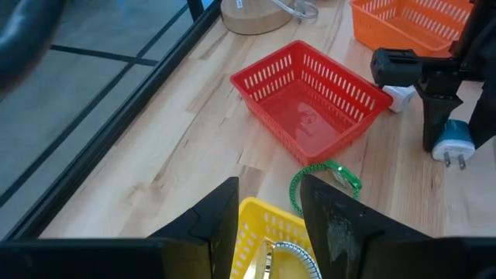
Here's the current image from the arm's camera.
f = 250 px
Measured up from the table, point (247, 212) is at 0.053m.
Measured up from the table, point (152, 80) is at 0.017m.
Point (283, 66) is 0.032m above the table.
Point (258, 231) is 0.023m above the table.
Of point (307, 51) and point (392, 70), point (392, 70) is higher.
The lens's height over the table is 0.258m.
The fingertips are 0.157m off the table.
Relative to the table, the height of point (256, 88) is 0.025m.
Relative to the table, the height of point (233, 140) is 0.000m.
